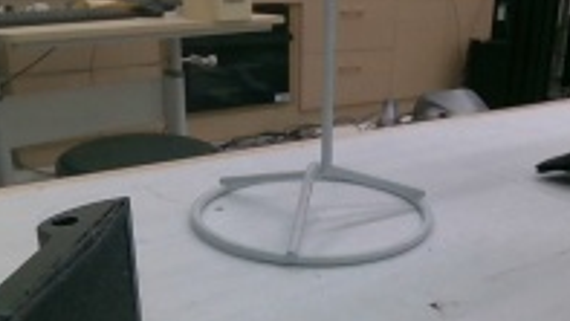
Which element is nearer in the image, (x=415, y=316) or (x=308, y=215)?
(x=415, y=316)

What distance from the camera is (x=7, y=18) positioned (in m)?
1.44

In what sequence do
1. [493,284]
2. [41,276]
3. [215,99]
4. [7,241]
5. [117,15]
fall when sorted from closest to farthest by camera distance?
[41,276]
[493,284]
[7,241]
[117,15]
[215,99]

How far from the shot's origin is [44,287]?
0.231ft

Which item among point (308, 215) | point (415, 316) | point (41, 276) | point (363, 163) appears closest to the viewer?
point (41, 276)

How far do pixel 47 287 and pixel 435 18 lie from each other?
136.59 inches

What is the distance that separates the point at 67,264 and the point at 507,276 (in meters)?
0.25

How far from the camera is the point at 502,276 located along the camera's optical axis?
0.941 ft

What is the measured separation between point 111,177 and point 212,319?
0.20 metres

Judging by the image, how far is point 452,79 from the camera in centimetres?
352.9

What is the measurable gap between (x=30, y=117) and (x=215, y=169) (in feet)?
5.05

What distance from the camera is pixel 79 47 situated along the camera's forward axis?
8.151ft

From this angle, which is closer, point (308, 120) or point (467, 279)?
point (467, 279)

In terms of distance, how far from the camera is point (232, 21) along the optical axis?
1.68 metres

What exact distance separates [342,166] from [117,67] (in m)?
2.13

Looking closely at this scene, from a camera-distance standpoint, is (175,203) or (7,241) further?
(175,203)

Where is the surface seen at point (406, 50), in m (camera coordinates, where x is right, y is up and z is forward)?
(0.641, 0.571, 3.309)

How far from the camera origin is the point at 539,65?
1513 millimetres

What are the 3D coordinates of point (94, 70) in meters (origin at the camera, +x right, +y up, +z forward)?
(-0.740, 0.345, 2.523)

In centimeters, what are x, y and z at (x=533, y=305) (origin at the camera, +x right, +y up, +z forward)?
(10.7, -6.2, 26.1)

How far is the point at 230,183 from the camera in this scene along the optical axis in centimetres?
40.4

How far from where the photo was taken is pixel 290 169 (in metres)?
0.45
